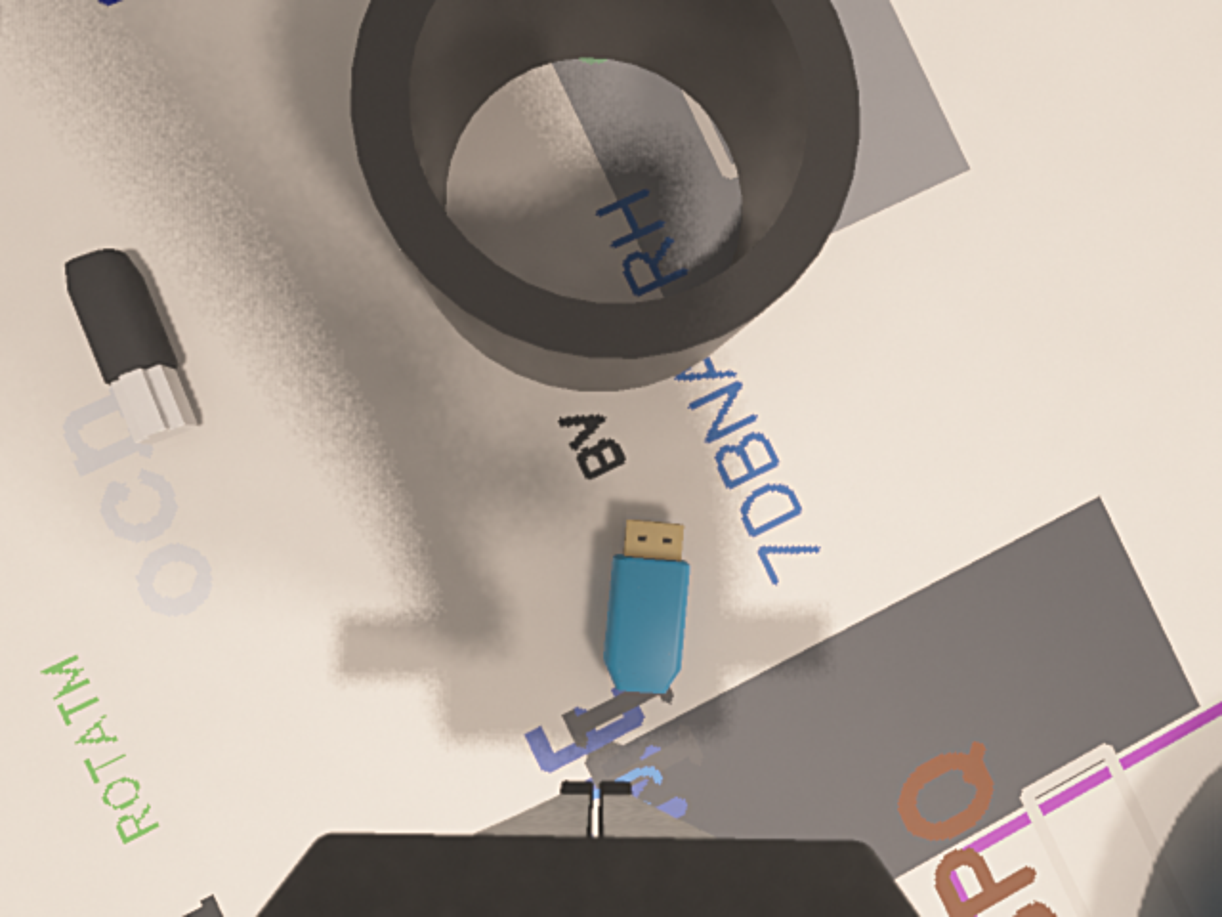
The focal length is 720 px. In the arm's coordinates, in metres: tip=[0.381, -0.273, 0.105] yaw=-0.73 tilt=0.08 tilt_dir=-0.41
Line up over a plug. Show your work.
Plug: at (648, 608)
Going straight down, the gripper lands at: (584, 737)
Offset right in the image ≈ 0.014 m
Offset up in the image ≈ 0.034 m
Image right, in the arm's axes = (cos(yaw), sin(yaw)) = (cos(-0.73), sin(-0.73)) = (0.745, -0.667)
Image up, in the arm's axes = (-sin(yaw), cos(yaw)) = (0.667, 0.745)
Move = offset right × image right + offset up × image up = 0.014 × (0.745, -0.667) + 0.034 × (0.667, 0.745) = (0.033, 0.016) m
Target = tip + move = (0.381, -0.273) + (0.033, 0.016) = (0.414, -0.257) m
Length of the move = √(0.033² + 0.016²) = 0.037 m
Lined up before moving (within 0.02 m)? 0.037 ≥ 0.02, so no
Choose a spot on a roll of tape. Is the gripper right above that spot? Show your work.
Roll of tape: at (697, 46)
Going straight down, the gripper lands at: (584, 737)
Offset right in the image ≈ 0.022 m
Offset up in the image ≈ 0.166 m
Image right, in the arm's axes = (cos(yaw), sin(yaw)) = (cos(-0.73), sin(-0.73)) = (0.745, -0.667)
Image up, in the arm's axes = (-sin(yaw), cos(yaw)) = (0.667, 0.745)
Move = offset right × image right + offset up × image up = 0.022 × (0.745, -0.667) + 0.166 × (0.667, 0.745) = (0.127, 0.109) m
Target = tip + move = (0.381, -0.273) + (0.127, 0.109) = (0.508, -0.164) m
Length of the move = √(0.127² + 0.109²) = 0.167 m
Lined up (within 0.02 m)? 0.167 ≥ 0.02, so no
